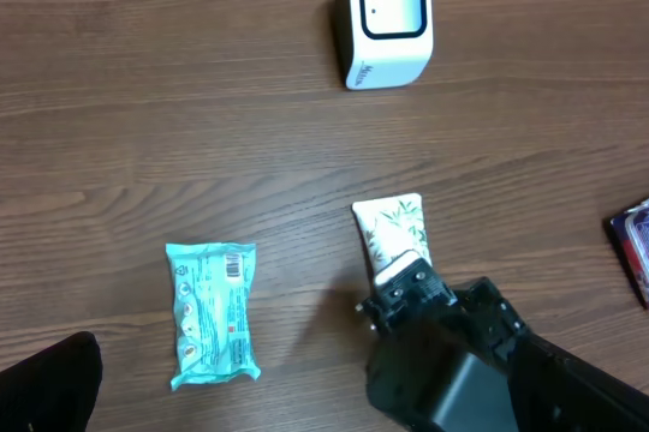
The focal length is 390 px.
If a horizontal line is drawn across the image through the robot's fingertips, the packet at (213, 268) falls above it.
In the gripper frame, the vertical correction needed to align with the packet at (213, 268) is 13 cm down.
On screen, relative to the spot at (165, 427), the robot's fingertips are higher.
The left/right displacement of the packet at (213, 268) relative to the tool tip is 8 cm to the left.
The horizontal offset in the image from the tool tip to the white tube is 10 cm to the right.
